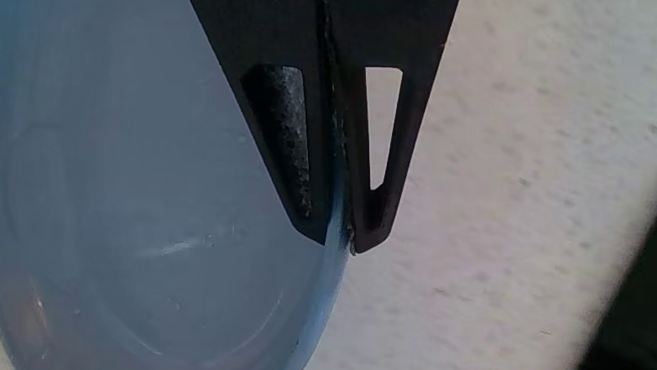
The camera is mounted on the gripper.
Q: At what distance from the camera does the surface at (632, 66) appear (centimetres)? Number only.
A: 21.0
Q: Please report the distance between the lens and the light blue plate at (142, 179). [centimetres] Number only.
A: 21.1
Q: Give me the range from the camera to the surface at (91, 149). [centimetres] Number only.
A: 22.4
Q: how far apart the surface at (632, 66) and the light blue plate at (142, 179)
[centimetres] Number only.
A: 19.7
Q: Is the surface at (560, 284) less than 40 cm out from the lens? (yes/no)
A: yes
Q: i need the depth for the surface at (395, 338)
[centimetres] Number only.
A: 22.9
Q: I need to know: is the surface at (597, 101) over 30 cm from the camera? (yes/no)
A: no
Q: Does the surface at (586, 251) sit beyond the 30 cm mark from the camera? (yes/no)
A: no
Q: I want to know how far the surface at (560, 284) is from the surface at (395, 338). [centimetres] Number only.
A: 7.2
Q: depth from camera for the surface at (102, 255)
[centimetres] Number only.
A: 21.9
